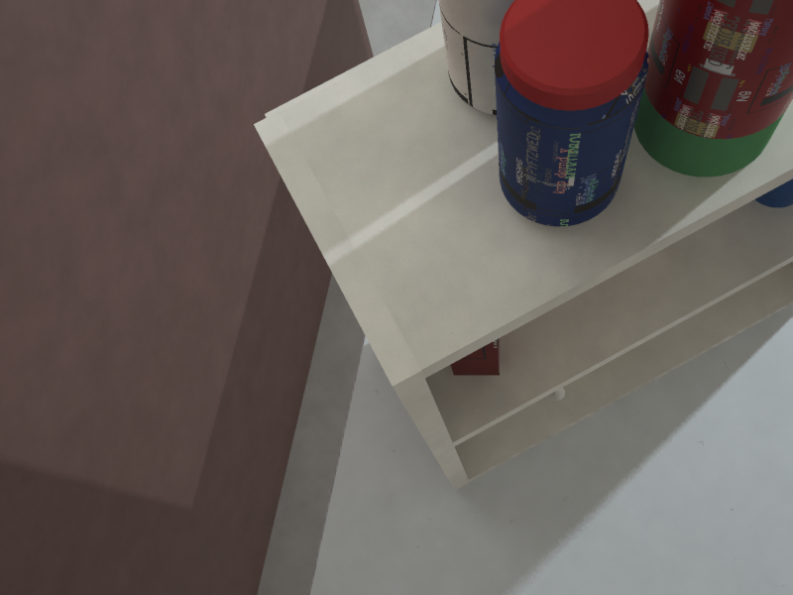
- Depth-wise, which is further back, the spot at pixel x=763, y=281 or the jar located at x=567, y=103? Answer in a sentence.
- The spot at pixel x=763, y=281 is further away.
- In the actual world, the spot at pixel x=511, y=584 is how far from the jar located at x=567, y=103? Answer in a sentence.
- The distance is about 61 cm.
- What is the true 3D distance from the spot at pixel x=548, y=416 to the spot at pixel x=512, y=442? Tell me briefly.
- About 5 cm apart.
